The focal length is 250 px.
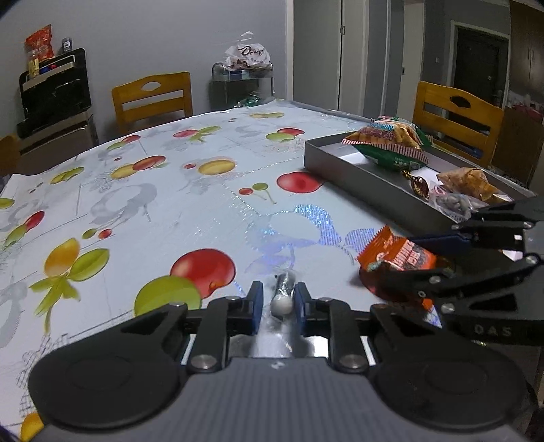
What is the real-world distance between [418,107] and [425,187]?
92.7 centimetres

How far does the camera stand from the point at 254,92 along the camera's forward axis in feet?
4.64

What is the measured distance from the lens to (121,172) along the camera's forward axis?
358mm

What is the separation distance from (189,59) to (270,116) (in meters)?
1.01

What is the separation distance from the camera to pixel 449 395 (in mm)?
37

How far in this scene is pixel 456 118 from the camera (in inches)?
90.64

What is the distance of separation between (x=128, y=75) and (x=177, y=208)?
1.29 m

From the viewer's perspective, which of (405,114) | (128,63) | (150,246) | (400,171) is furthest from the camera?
(405,114)

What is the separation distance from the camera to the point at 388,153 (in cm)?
29.9

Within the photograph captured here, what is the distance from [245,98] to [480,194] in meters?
1.44

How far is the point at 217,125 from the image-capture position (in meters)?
0.55

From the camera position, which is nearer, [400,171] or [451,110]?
[400,171]

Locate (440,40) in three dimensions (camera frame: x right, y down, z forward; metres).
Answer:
(2.310, -2.615, 2.250)

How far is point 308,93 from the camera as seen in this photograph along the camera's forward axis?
2475 millimetres

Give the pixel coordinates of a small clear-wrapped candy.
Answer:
[284,292]

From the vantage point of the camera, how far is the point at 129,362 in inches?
1.96

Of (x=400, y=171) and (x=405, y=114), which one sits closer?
(x=400, y=171)

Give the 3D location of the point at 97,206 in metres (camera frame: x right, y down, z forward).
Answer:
(-0.242, -0.025, 0.277)
